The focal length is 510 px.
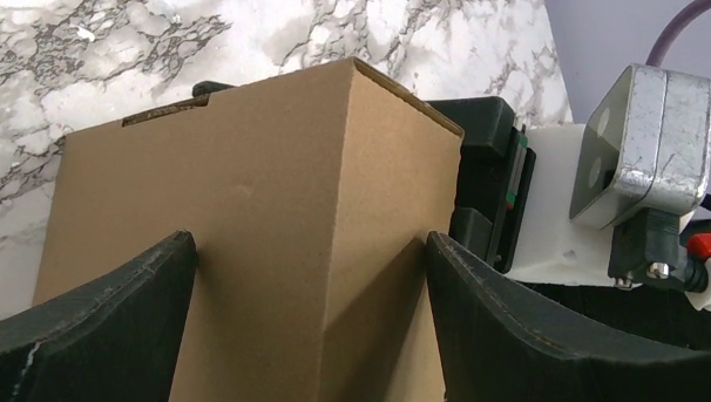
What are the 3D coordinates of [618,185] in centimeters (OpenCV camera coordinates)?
(7.1, -0.4, 14.0)

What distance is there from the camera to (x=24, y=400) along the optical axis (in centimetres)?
6.3

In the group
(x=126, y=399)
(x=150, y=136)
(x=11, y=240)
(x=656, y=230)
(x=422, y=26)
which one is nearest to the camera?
(x=126, y=399)

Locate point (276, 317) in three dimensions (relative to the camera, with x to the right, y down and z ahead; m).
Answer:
(-0.019, 0.028, 0.125)

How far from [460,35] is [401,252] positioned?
45.2 centimetres

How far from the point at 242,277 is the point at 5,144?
0.16 meters

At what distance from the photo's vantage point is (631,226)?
0.494 feet

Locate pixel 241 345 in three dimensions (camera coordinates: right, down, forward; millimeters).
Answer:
(-29, 37, 130)

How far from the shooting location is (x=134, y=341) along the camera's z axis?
0.10 m

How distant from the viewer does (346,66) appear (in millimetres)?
124

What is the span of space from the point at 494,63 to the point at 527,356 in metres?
0.57

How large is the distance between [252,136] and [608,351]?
10.5 cm

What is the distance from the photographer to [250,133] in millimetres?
143

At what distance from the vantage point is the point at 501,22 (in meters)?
0.61

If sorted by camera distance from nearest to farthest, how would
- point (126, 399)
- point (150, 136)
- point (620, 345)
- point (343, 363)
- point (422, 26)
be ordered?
point (620, 345) → point (126, 399) → point (343, 363) → point (150, 136) → point (422, 26)

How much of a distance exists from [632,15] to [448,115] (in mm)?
663

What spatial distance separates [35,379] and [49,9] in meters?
0.23

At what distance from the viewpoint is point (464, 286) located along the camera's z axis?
106mm

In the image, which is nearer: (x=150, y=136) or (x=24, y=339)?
(x=24, y=339)

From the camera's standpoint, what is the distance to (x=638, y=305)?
206 mm

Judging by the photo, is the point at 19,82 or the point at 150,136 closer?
the point at 150,136

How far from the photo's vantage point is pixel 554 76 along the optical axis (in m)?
0.74

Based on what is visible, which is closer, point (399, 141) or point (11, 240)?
point (399, 141)
